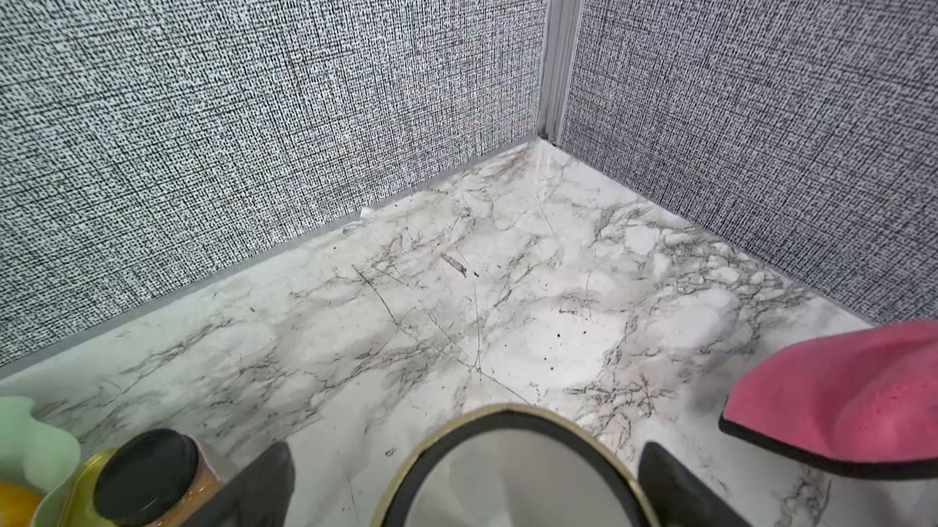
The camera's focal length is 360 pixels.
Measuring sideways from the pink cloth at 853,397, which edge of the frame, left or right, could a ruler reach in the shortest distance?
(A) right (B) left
(A) right

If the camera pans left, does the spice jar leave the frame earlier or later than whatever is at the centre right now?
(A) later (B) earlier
(A) later

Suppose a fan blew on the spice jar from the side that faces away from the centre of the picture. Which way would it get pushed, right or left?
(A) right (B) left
(A) right

